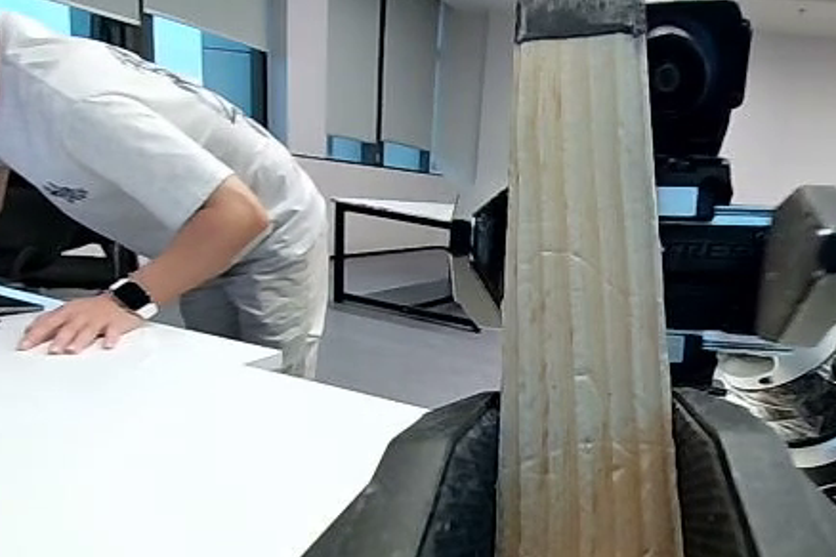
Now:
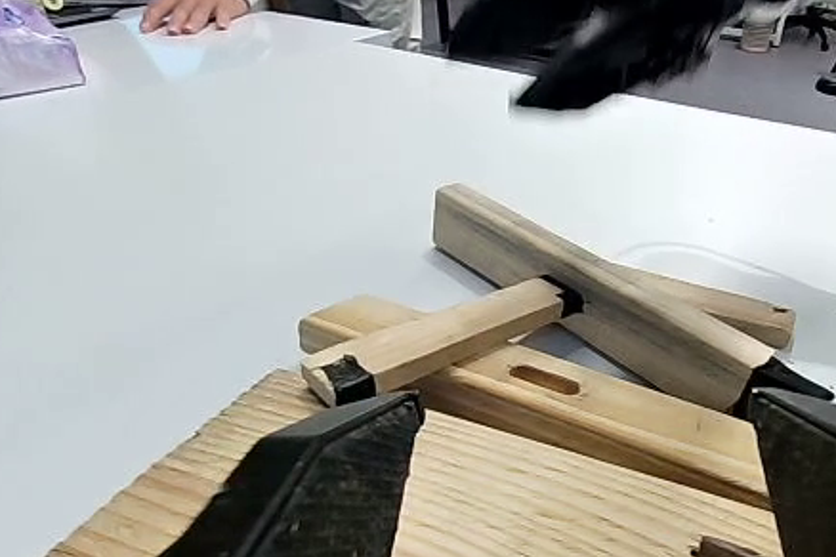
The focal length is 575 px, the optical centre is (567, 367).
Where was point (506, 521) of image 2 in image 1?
out of view
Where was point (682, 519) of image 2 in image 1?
out of view
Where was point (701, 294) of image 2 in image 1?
out of view
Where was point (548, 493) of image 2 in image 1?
out of view
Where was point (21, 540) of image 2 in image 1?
out of view
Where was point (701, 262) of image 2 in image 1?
out of view
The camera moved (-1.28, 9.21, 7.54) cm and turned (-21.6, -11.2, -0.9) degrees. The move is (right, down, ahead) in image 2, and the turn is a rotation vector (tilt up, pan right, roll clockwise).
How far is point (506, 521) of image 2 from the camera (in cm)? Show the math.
In image 1: out of view, so can't triangulate
Depth by eye: about 18.3 cm
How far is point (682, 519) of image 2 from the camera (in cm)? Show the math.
In image 1: out of view, so can't triangulate
Depth by eye: about 18.8 cm
